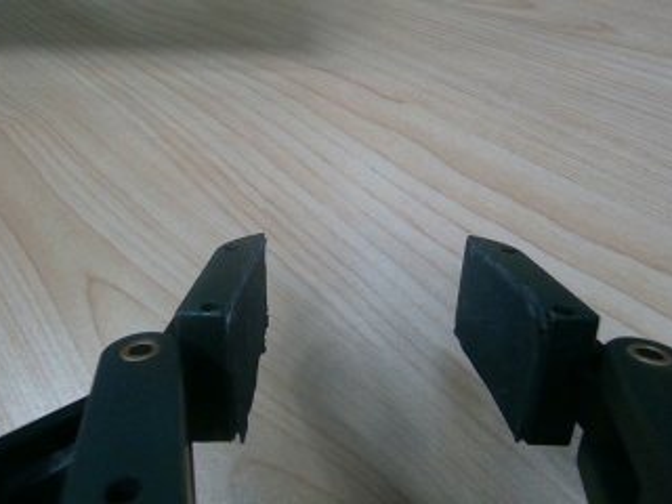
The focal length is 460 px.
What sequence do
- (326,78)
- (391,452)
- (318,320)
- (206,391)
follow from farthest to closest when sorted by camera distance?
(326,78), (318,320), (391,452), (206,391)

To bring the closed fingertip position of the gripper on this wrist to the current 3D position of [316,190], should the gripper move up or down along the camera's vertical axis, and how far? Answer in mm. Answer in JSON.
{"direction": "up", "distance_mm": 28}

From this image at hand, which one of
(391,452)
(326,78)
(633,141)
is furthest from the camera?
(326,78)

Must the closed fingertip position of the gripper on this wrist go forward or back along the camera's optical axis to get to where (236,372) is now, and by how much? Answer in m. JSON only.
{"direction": "back", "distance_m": 0.039}

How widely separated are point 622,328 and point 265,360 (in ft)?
0.308

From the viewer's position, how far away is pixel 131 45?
0.752 feet

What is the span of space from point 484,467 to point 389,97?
0.452 ft

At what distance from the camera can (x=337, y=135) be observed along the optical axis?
174 mm

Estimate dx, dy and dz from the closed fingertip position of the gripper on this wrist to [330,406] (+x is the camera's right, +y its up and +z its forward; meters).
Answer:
(-0.006, -0.032, 0.002)

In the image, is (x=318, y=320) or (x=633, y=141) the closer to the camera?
(x=318, y=320)

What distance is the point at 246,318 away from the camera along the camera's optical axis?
82 mm

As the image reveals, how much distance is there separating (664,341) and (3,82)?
0.940 ft

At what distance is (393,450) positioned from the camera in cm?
10.7

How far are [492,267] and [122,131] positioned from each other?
0.163 m

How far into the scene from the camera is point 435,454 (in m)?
0.106

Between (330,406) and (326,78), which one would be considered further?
(326,78)

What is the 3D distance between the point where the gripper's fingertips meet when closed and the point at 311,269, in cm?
2.9

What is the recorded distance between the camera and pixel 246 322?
0.082 m

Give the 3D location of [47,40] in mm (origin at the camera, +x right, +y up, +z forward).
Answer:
(-157, 115, 240)

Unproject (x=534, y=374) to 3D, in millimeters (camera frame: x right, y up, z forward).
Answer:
(30, -19, 71)

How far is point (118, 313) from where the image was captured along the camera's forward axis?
5.28 inches

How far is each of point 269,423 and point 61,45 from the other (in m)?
0.236

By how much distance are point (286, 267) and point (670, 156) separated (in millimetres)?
133

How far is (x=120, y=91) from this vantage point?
204 mm

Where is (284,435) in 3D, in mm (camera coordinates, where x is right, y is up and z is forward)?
(-13, -45, 111)

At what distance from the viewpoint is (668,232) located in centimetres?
13.7

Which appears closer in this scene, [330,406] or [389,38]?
[330,406]
